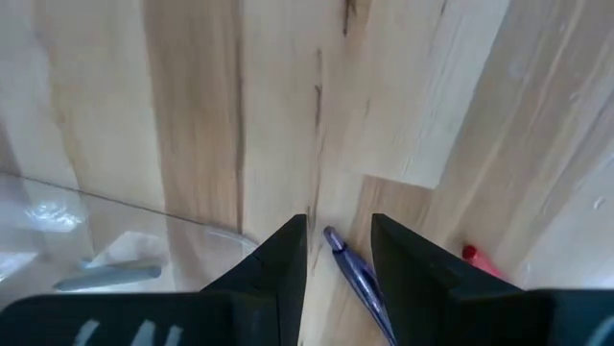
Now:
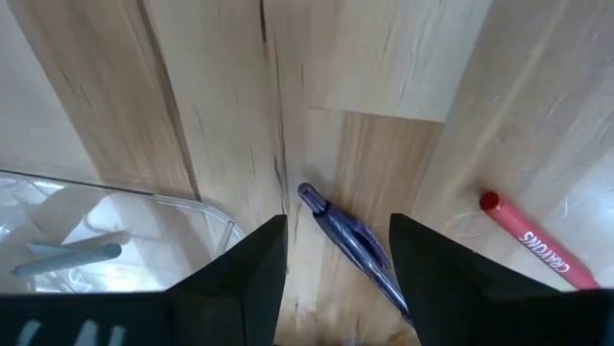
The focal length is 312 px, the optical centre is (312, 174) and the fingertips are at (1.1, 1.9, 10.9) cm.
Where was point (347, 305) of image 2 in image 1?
out of view
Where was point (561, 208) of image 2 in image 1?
[525, 265]
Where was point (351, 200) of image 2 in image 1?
[362, 245]
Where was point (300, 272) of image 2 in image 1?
[311, 313]
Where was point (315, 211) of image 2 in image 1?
[334, 249]
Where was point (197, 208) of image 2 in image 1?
[237, 239]
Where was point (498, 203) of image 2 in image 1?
[475, 254]
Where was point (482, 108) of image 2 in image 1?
[461, 181]
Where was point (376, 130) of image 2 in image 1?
[386, 191]
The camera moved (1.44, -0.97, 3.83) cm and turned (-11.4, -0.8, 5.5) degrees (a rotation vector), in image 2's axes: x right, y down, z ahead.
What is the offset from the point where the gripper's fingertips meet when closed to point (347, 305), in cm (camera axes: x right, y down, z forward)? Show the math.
Match in image 1: out of view, so can't triangulate
Depth by eye ≈ 18.4 cm
Right of the camera = (x − centre x) × depth / focal length = (347 − 312) × 18.4 / 312 = 2.1 cm
Down from the camera = (y − centre y) × depth / focal length = (305 − 174) × 18.4 / 312 = 7.7 cm
Offset = (right, down, depth) − fingertips = (2.1, 7.7, 18.4) − (1.1, 1.9, 10.9) = (1.0, 5.8, 7.5) cm
Between the fingers? no
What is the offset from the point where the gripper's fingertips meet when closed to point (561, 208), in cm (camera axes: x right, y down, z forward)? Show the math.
Match in image 1: (525, 265)
Lens distortion: small
Corrected for the turn = (525, 265) rotated by (11.4, 0.8, -5.5) degrees = (529, 181)
Shift in x = 529 − 561 = -32 px
Pixels from centre = 529 − 312 = 217 px
Depth = (focal length × move right − pixels from centre × move ahead) / shift = (312 × 1.44 − 217 × 3.83) / (-32) = (449.28 − 831.11) / (-32) = -381.83 / (-32) = 11.9 cm
Right of the camera = (x − centre x) × depth / focal length = (561 − 312) × 11.9 / 312 = 9.5 cm
Down from the camera = (y − centre y) × depth / focal length = (208 − 174) × 11.9 / 312 = 1.3 cm
Offset = (right, down, depth) − fingertips = (9.5, 1.3, 11.9) − (1.1, 1.9, 10.9) = (8.4, -0.6, 1.0) cm
Between the fingers? no
